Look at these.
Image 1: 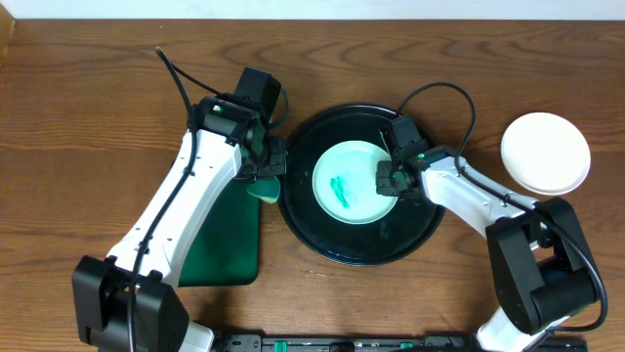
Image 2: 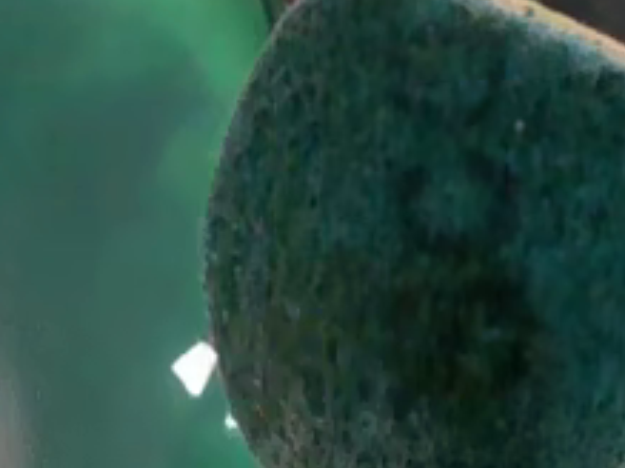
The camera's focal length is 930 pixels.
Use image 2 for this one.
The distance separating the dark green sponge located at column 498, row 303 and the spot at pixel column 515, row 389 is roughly 0.7 cm.
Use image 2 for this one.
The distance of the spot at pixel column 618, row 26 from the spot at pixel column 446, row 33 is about 14.5 cm.
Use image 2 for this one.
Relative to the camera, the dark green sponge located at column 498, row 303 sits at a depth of 7.3 cm.
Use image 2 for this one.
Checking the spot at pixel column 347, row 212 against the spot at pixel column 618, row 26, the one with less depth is the spot at pixel column 347, row 212.
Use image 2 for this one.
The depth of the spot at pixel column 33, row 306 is 23.4 cm.
